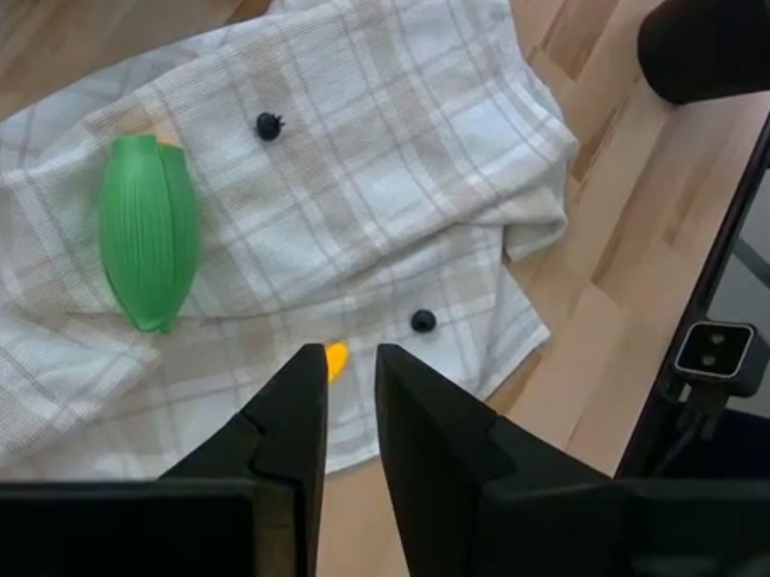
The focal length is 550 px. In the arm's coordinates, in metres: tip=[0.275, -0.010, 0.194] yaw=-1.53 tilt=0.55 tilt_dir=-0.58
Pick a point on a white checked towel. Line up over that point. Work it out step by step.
White checked towel: at (368, 212)
Where the gripper would land: (206, 344)
Gap right in the image ≈ 0.092 m
Gap up in the image ≈ 0.076 m
Image right, in the arm's axes = (cos(yaw), sin(yaw)) = (cos(-1.53), sin(-1.53)) = (0.041, -0.999)
Image up, in the arm's axes = (-sin(yaw), cos(yaw)) = (0.999, 0.041)
Move = gap right × image right + gap up × image up = 0.092 × (0.041, -0.999) + 0.076 × (0.999, 0.041) = (0.080, -0.089) m
Target = tip + move = (0.275, -0.010) + (0.080, -0.089) = (0.355, -0.099) m
Length of the move = √(0.080² + (-0.089)²) = 0.120 m
Lined up before moving (within 0.02 m)? 0.120 ≥ 0.02, so no
